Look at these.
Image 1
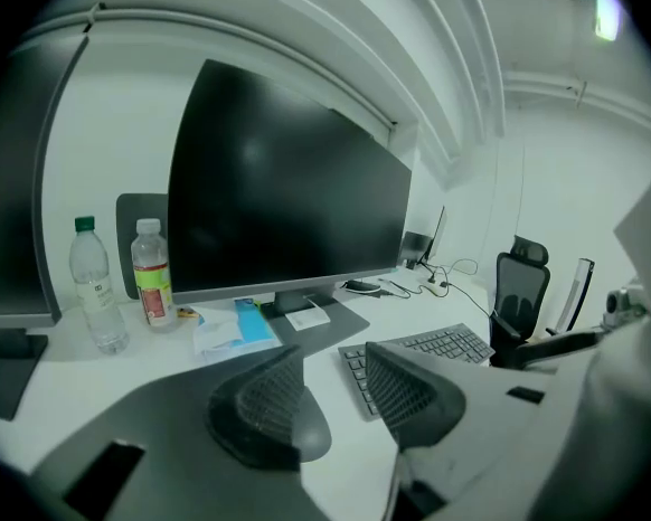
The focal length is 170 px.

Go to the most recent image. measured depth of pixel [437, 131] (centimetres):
109.2
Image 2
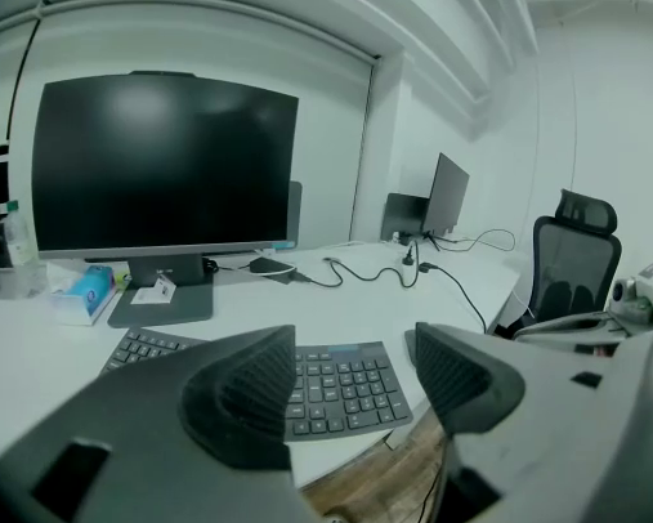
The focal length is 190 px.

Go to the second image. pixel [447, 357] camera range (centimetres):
6.5
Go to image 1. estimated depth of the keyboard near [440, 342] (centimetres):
32.1
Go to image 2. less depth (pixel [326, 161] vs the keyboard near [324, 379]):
keyboard near [324, 379]
